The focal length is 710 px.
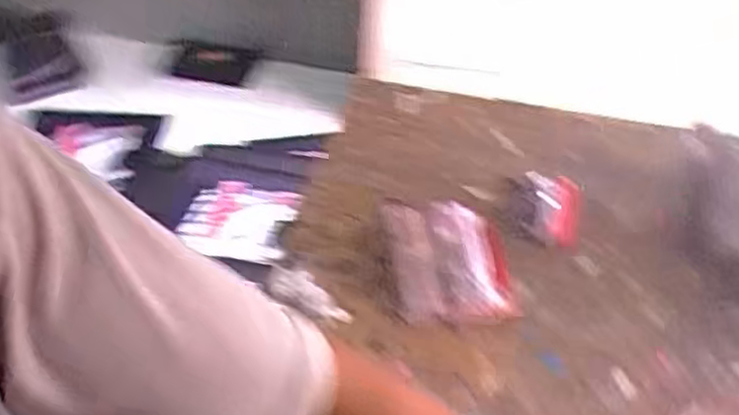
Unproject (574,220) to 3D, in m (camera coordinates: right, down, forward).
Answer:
(0.213, 0.014, 0.739)

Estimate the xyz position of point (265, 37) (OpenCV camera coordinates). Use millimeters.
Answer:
(-332, -543, 2262)

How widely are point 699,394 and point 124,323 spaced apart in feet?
1.670

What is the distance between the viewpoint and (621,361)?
631 millimetres

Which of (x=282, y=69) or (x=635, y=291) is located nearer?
(x=635, y=291)

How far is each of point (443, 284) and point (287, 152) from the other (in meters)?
1.177

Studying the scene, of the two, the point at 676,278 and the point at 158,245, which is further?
the point at 676,278

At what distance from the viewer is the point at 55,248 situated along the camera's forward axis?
27.2cm

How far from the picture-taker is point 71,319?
278 mm

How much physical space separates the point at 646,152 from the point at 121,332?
0.727 meters

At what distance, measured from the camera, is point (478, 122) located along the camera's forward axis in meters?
0.886

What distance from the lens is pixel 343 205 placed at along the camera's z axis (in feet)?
2.452

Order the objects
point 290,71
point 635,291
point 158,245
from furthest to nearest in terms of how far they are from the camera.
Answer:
point 290,71 → point 635,291 → point 158,245

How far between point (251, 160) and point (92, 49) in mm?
820

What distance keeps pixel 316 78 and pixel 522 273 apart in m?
1.520

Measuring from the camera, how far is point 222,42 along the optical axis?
233.7 cm

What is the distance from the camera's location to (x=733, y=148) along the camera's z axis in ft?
2.861

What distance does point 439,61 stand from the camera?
1.893 meters

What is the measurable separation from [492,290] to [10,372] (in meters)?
0.466

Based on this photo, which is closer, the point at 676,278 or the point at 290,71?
the point at 676,278

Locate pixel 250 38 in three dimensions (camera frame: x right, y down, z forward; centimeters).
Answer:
(-38.4, -54.7, 229.2)

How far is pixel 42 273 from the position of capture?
10.63 inches

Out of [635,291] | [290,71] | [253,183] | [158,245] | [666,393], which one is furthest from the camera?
[290,71]
